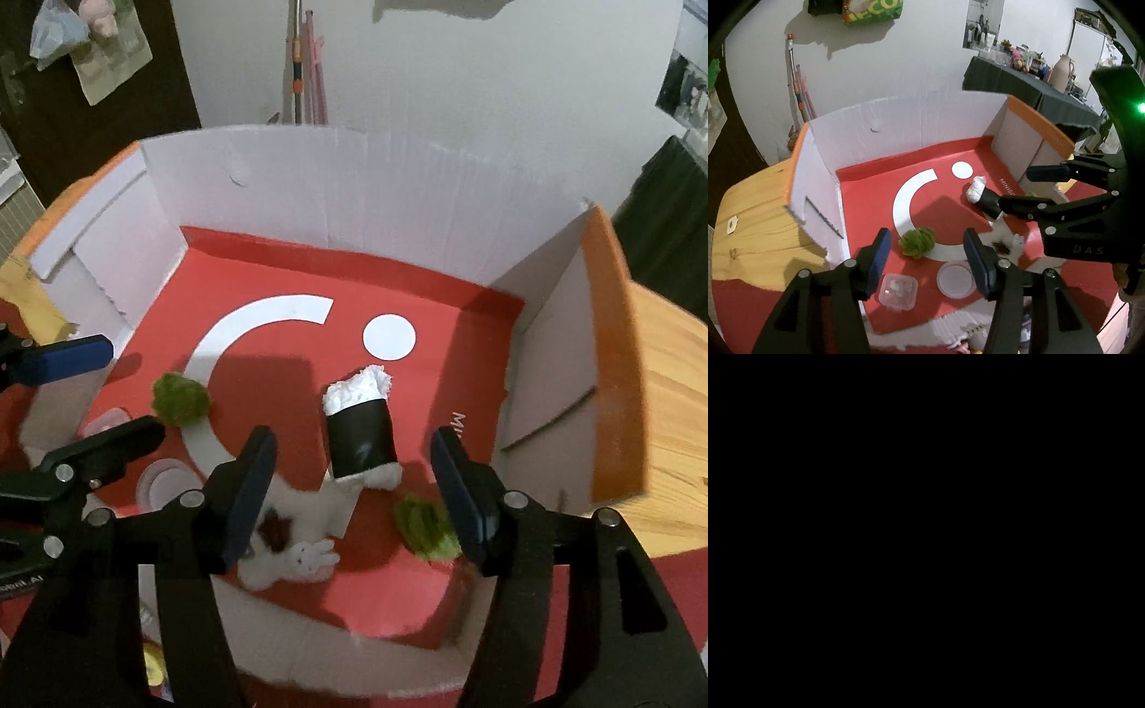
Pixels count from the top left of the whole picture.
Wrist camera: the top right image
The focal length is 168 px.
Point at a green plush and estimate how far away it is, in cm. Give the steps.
Position in the image: (917, 243)
Endpoints: (901, 247), (935, 239)
Size in the image = sqrt((935 - 901)^2 + (247 - 239)^2) = 35 px
Actual size: about 3.4 cm
Distance = focal length * actual size / size in the image = 168 * 3.4 / 35 = 16.3 cm
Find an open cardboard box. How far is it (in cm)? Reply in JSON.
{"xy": [899, 130], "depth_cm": 19.8}
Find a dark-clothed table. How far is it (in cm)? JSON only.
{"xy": [1022, 84], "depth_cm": 62.9}
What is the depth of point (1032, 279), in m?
0.064
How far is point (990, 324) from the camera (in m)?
0.111
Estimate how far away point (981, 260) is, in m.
0.078
